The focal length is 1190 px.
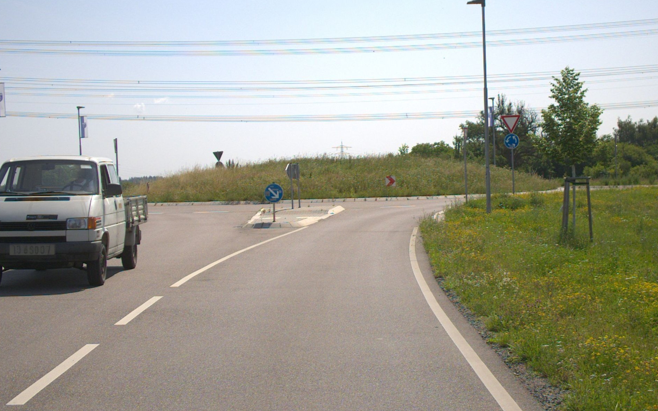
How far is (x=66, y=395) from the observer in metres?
8.47

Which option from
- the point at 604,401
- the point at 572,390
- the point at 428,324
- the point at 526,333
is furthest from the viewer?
the point at 428,324

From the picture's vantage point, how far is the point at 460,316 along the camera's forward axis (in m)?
13.1

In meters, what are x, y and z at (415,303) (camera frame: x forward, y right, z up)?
(14.41, 1.04, -1.18)

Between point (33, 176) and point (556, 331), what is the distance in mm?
11783

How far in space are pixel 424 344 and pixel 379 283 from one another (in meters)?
6.48

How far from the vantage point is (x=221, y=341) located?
11.2 meters

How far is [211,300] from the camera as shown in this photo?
1502cm

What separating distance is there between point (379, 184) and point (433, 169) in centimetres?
421

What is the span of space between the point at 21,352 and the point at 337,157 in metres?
61.6

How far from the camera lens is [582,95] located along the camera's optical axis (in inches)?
1208

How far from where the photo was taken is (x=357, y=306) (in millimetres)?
14145

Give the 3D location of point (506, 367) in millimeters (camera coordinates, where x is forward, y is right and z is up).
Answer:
(9559, 1420, -1290)

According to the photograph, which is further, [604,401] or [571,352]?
[571,352]

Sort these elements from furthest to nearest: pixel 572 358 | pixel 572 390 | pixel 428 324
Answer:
pixel 428 324, pixel 572 358, pixel 572 390

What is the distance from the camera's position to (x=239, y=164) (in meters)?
72.4

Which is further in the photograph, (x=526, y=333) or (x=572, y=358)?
(x=526, y=333)

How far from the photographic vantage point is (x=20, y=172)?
18364 mm

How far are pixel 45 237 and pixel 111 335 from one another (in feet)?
19.5

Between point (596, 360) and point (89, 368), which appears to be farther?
point (89, 368)

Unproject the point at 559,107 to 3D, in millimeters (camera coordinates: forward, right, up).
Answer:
(30799, 5966, 2517)

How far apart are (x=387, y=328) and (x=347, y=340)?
3.32ft

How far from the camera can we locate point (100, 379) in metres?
9.14
